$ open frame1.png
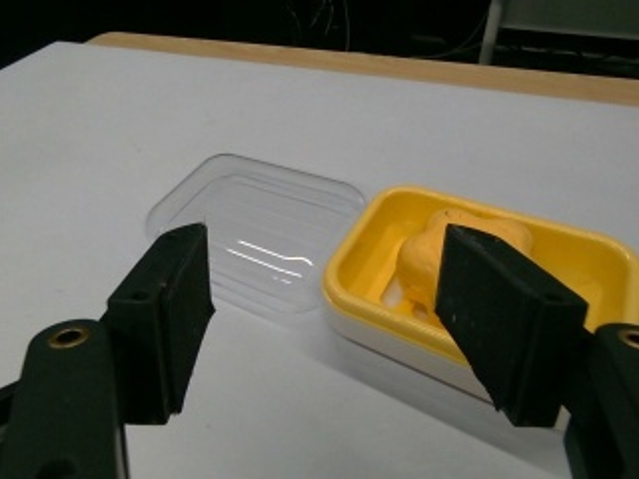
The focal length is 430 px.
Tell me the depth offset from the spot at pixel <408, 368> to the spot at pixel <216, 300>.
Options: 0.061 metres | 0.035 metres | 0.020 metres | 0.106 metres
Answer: 0.035 metres
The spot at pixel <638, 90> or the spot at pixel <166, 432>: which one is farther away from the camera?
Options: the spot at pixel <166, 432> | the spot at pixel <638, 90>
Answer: the spot at pixel <638, 90>
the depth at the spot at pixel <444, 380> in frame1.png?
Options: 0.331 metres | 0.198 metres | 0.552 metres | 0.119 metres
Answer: 0.198 metres
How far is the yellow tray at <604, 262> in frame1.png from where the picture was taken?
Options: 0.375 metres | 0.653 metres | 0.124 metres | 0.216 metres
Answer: 0.216 metres
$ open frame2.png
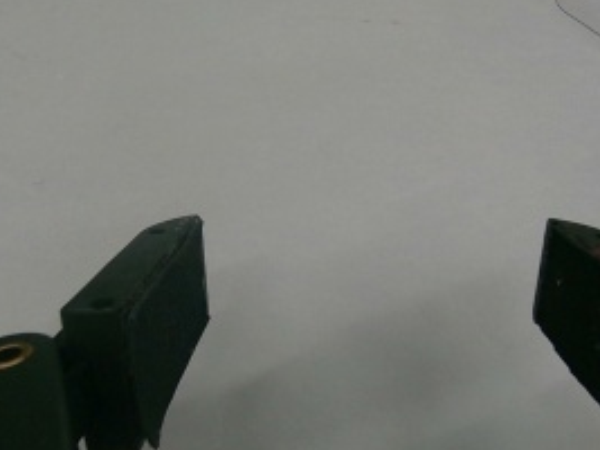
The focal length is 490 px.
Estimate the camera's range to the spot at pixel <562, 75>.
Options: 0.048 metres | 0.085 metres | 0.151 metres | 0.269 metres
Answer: 0.269 metres
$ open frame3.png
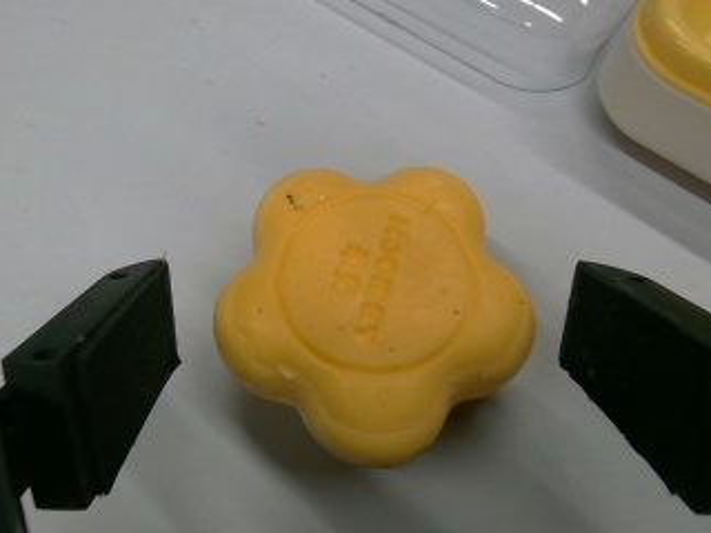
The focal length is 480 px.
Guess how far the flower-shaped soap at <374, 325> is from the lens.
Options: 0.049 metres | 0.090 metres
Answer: 0.090 metres
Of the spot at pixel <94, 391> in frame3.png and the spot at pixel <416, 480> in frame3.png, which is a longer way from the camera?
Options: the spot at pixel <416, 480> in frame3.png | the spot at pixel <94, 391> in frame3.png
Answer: the spot at pixel <416, 480> in frame3.png
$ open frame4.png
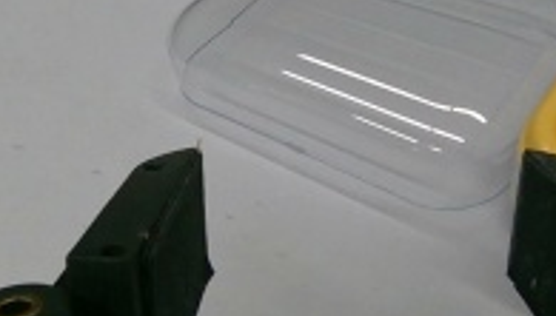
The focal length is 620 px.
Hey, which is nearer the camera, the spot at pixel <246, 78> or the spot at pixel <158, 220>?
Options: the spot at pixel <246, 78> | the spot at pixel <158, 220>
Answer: the spot at pixel <158, 220>
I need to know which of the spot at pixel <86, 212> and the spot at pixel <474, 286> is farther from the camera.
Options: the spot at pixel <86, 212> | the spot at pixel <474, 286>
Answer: the spot at pixel <86, 212>
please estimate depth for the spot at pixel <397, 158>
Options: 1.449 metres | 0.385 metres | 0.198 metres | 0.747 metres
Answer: 0.198 metres
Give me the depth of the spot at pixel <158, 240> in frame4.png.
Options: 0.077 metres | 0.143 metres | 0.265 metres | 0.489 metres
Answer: 0.077 metres
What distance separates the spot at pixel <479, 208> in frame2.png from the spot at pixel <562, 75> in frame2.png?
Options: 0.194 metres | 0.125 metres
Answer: 0.125 metres
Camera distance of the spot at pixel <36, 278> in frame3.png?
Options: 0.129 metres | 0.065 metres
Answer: 0.129 metres
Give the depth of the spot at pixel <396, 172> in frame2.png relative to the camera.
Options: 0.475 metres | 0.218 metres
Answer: 0.218 metres
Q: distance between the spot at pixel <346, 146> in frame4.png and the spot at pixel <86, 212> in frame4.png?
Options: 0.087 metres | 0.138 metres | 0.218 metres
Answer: 0.087 metres
